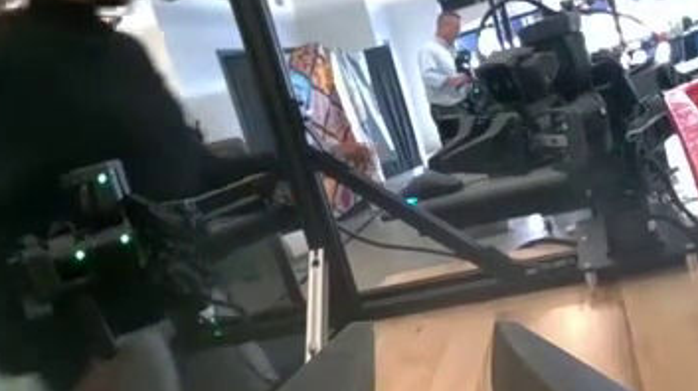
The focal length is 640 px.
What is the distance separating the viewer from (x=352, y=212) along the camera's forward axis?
0.877m

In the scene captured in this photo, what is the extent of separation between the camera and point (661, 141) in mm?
697

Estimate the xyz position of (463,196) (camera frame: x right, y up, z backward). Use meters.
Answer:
(0.199, -0.003, -1.101)

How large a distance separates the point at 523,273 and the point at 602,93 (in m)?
0.225

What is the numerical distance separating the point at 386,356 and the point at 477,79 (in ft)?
1.015

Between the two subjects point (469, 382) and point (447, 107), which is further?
point (447, 107)

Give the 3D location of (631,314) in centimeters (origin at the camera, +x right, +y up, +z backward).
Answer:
(27.6, -11.7, -60.5)

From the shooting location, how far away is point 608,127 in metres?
0.662

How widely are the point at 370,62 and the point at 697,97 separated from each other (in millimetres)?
5501

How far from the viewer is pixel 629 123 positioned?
2.214 ft

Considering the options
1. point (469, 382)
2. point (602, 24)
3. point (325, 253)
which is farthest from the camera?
point (325, 253)

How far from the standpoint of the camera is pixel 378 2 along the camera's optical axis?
578.1 cm

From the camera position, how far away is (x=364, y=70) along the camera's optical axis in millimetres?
5946

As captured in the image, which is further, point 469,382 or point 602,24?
point 602,24

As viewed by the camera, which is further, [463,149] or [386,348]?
[386,348]

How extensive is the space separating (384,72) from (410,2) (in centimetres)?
64.0

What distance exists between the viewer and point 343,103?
6.010 m

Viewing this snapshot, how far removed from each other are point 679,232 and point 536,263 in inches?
6.67

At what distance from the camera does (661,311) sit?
1.937 feet

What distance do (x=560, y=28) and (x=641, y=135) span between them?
15.1 centimetres

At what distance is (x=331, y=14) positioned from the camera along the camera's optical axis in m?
5.816

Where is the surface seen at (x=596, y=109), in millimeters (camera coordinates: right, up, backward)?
(250, 86, -641)

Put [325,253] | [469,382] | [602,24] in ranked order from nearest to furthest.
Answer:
1. [469,382]
2. [602,24]
3. [325,253]
